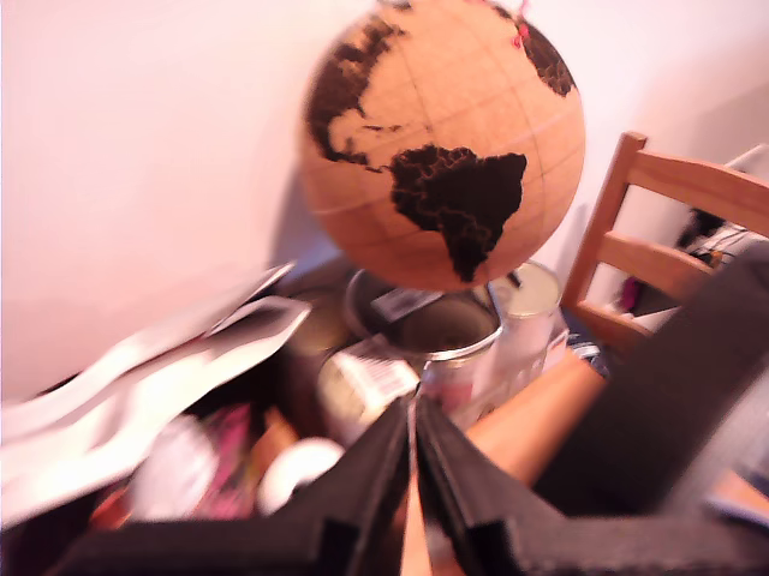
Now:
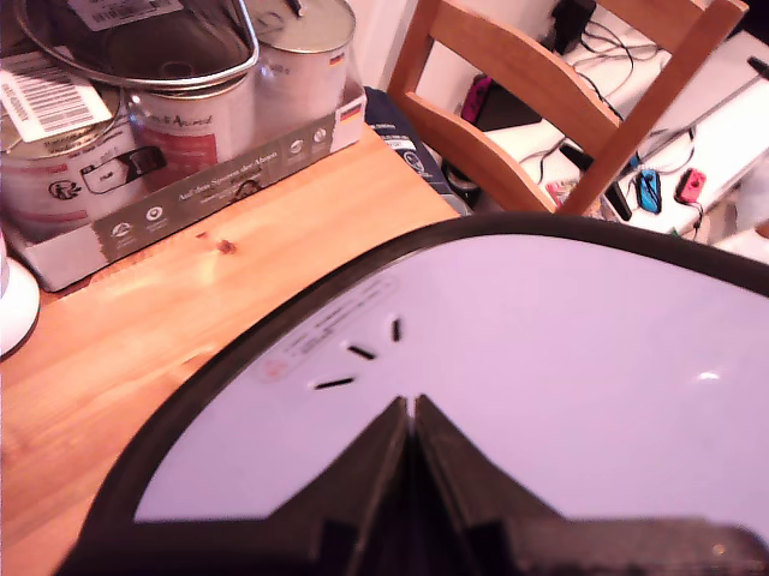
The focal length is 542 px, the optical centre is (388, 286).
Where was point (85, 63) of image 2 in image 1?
[394, 343]
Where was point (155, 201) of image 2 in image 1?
hidden
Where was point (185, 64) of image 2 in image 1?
[455, 335]
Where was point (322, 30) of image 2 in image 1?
[537, 296]
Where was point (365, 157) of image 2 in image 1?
[566, 372]
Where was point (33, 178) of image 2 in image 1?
hidden
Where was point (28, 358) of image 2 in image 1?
hidden
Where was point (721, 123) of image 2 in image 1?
out of view
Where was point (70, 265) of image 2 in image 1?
hidden
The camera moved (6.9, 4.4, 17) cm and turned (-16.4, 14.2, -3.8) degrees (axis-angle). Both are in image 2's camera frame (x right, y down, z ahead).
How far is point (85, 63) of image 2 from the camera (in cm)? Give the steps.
Match in image 1: (394, 343)
Lens distortion: small
With the camera's turn undone = (394, 343) rotated by (16.4, -14.2, 3.8) degrees = (257, 181)
Parallax in x = 257 - 85 = 172 px
Pixels from centre = 257 - 388 = -131 px
Depth = (focal length * move right - pixels from centre * move ahead) / parallax = (542 * 6.9 - (-131) * 17) / 172 = (3739.8 - (-2227)) / 172 = 5966.8 / 172 = 34.7 cm
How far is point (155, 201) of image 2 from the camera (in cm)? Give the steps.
Match in image 1: hidden, so can't triangulate
Estimated depth ≈ 39.0 cm
